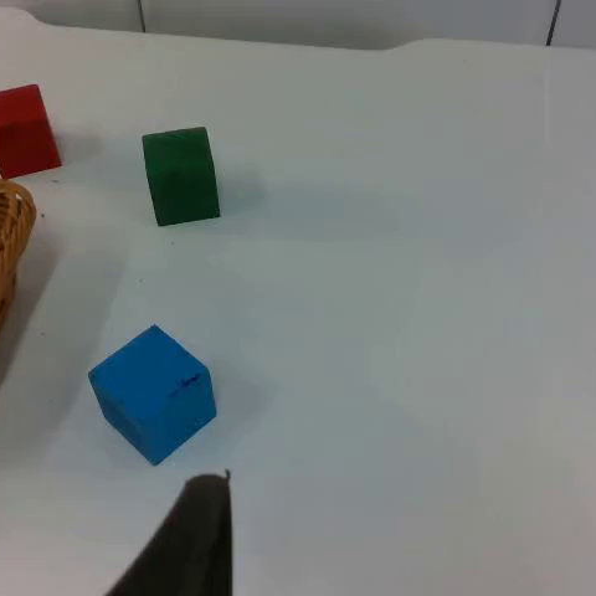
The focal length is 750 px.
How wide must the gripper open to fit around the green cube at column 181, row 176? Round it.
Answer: approximately 5 centimetres
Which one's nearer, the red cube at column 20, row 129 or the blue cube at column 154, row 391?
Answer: the blue cube
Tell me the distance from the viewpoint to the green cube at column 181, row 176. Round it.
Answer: approximately 54 centimetres
